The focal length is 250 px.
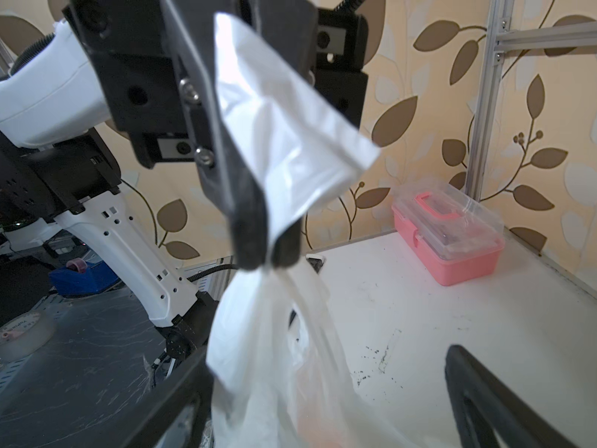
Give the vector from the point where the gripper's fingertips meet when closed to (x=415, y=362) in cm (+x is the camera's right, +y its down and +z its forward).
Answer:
(19.1, 17.4, 32.1)

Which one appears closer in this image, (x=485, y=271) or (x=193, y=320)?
(x=193, y=320)

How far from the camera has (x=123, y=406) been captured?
496 millimetres

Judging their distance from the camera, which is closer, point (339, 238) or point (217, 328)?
point (217, 328)

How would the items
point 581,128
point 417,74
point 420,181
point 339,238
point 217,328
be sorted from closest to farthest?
1. point 217,328
2. point 581,128
3. point 417,74
4. point 420,181
5. point 339,238

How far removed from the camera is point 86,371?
22.98 inches

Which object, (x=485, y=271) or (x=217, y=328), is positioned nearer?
(x=217, y=328)

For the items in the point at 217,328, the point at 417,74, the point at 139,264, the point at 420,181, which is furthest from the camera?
the point at 420,181

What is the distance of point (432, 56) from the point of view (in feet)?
1.869

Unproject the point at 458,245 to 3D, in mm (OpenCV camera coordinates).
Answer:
(328, 41, 482)

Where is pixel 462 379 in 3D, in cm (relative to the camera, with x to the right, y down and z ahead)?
(5.5, 4.9, 7.9)

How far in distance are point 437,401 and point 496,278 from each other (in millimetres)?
292

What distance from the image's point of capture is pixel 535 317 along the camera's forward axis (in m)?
0.416

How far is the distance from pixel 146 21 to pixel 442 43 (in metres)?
0.697

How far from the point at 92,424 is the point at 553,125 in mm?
1025

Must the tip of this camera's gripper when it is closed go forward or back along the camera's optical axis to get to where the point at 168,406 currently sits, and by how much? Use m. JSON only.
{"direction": "back", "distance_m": 0.021}

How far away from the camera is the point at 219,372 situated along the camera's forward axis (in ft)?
0.268

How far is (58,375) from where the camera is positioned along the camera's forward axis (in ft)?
1.956

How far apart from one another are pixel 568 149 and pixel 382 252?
43.3 cm

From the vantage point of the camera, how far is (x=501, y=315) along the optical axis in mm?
436

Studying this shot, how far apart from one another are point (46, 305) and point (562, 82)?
138.1cm

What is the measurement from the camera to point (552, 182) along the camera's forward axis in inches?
19.06

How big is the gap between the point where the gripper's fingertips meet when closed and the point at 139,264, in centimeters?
35.3

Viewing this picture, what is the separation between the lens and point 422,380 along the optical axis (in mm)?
392

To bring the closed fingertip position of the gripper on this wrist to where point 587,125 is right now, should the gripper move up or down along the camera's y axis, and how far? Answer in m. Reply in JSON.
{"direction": "up", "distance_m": 0.218}

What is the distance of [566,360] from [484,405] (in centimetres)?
49.2

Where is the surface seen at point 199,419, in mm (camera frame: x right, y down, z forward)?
(-34, 63, 92)
